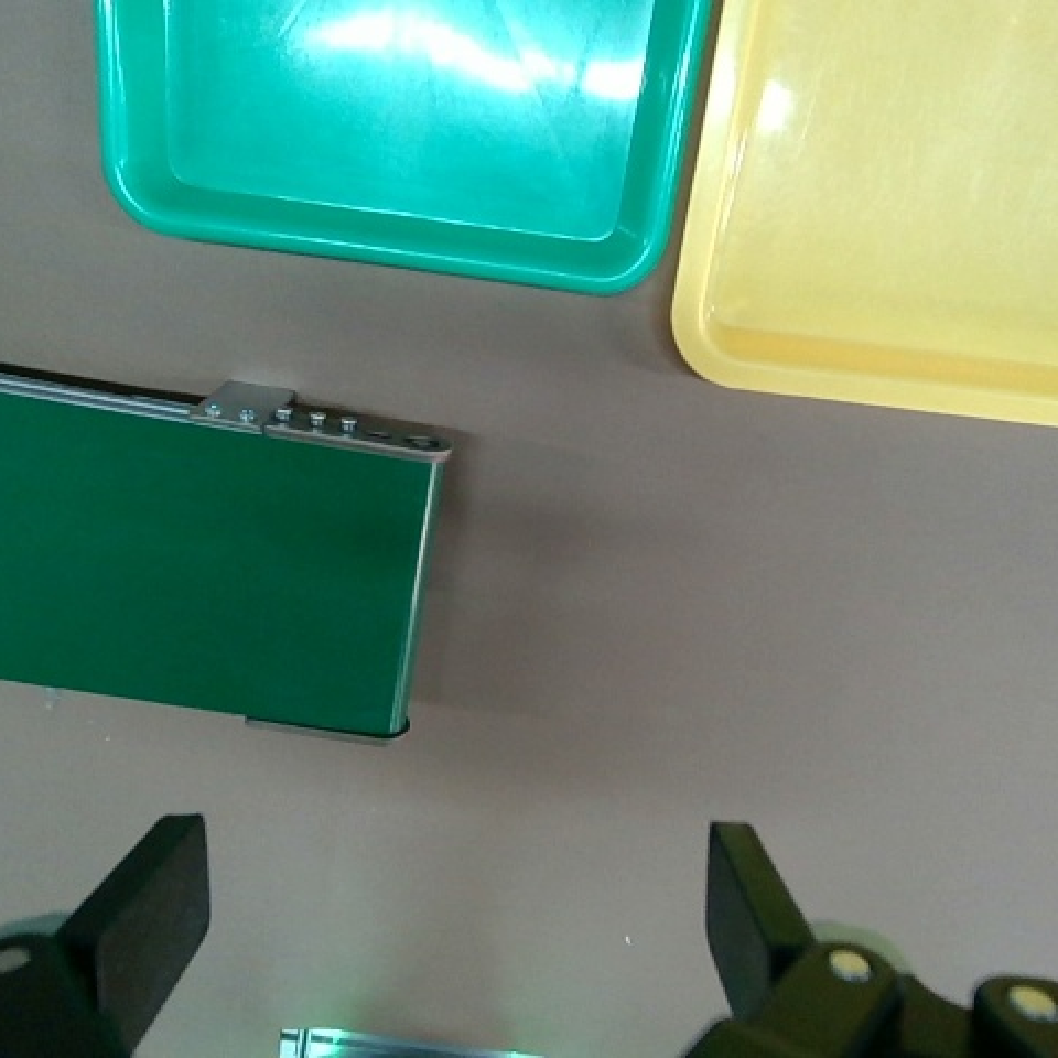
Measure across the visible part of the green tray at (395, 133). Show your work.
Physical span ~ 25.3 cm
Edges: (102, 147), (682, 147)
Span in the image = 682 - 102 = 580 px
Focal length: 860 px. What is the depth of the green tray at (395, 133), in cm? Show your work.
Distance = focal length * physical span / span in the image = 860 * 25.3 / 580 = 37.5 cm
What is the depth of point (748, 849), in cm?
13.3
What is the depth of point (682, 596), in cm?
48.3
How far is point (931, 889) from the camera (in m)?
0.57
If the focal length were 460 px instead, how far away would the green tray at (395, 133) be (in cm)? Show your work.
Distance = focal length * physical span / span in the image = 460 * 25.3 / 580 = 20.1 cm
